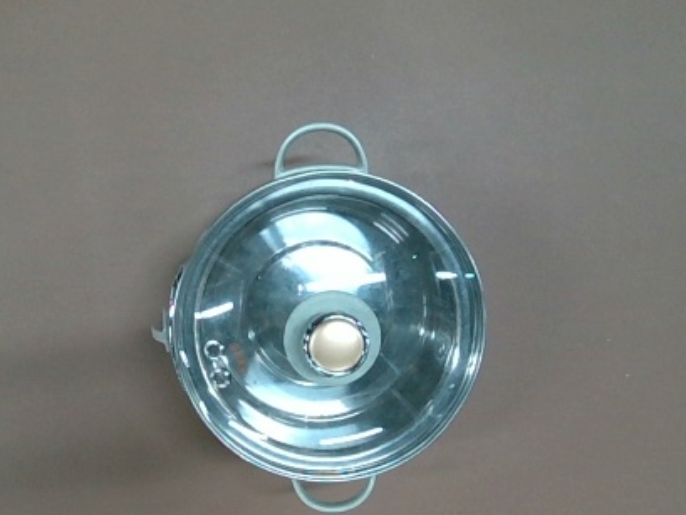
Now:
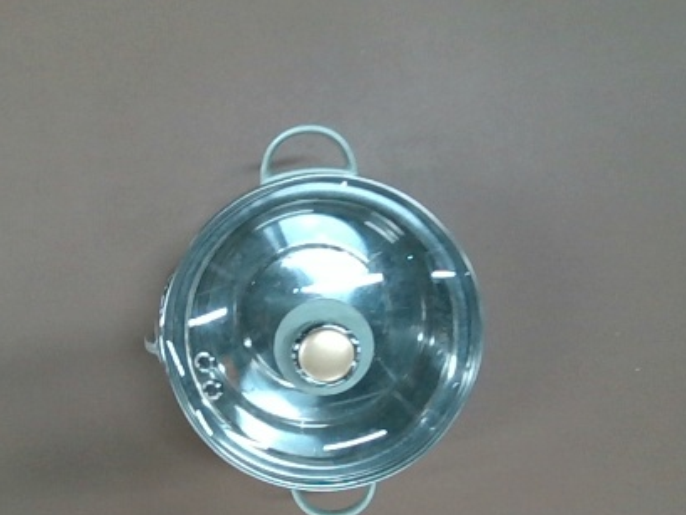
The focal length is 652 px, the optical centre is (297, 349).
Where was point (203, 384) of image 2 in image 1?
[211, 373]
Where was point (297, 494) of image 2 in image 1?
[298, 484]
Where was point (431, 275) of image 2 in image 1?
[435, 275]
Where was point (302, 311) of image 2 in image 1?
[313, 302]
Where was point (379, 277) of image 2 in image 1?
[382, 276]
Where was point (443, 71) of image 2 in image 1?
[450, 78]
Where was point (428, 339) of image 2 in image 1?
[429, 337]
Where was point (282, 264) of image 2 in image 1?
[288, 260]
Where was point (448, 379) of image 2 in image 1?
[451, 374]
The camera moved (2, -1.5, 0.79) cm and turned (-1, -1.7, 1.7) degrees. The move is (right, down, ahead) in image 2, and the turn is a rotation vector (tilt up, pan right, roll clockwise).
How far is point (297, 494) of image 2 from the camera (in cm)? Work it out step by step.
Match in image 1: (298, 484)
Lens distortion: small
Corrected for the turn = (298, 484) rotated by (1, 1.7, -1.7) degrees = (321, 472)
Disparity in x = 321 − 297 = 24 px
Pixels from centre = 321 − 297 = 24 px
Depth = (focal length × move right − pixels from centre × move ahead) ÷ disparity = (652 × 2 − 24 × 0.79) ÷ 24 = (1304 − 18.96) ÷ 24 = 1285.04 ÷ 24 = 53.5 cm
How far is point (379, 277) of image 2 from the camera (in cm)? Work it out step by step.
Match in image 1: (382, 276)
Lens distortion: small
Corrected for the turn = (382, 276) rotated by (1, 1.7, -1.7) degrees = (400, 261)
Disparity in x = 400 − 379 = 21 px
Pixels from centre = 400 − 297 = 103 px
Depth = (focal length × move right − pixels from centre × move ahead) ÷ disparity = (652 × 2 − 103 × 0.79) ÷ 21 = (1304 − 81.37) ÷ 21 = 1222.63 ÷ 21 = 58.2 cm
